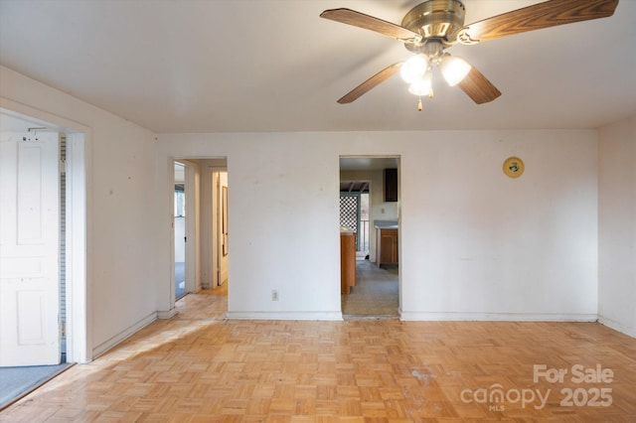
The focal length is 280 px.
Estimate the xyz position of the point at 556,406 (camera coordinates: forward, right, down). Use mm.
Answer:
(1800, 1556, 1271)

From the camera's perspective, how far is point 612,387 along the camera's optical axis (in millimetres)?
1984

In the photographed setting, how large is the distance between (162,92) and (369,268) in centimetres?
486

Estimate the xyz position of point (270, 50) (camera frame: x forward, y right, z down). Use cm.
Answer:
(153, -26, -90)

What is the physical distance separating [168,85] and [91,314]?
1.99 m

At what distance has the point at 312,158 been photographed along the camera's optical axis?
10.5 feet

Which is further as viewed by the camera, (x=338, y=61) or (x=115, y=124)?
(x=115, y=124)

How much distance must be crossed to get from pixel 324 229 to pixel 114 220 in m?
2.10

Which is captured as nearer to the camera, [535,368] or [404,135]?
[535,368]

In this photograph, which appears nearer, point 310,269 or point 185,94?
point 185,94

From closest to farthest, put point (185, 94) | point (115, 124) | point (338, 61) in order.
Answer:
point (338, 61) → point (185, 94) → point (115, 124)

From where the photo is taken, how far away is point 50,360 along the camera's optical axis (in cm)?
225

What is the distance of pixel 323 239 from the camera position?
3.21m

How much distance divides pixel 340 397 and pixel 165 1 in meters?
2.41

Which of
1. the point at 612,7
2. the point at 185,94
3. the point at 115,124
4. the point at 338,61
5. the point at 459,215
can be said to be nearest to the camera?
the point at 612,7

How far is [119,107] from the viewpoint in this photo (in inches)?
95.7

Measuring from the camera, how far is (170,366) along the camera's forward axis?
2258mm

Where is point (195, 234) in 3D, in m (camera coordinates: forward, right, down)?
(4.24, -1.88, 0.36)

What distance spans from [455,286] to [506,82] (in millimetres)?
2160

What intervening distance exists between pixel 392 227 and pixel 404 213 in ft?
8.53

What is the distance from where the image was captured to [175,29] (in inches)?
53.1

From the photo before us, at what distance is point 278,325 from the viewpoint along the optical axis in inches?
121

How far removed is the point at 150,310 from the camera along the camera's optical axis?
10.3 ft
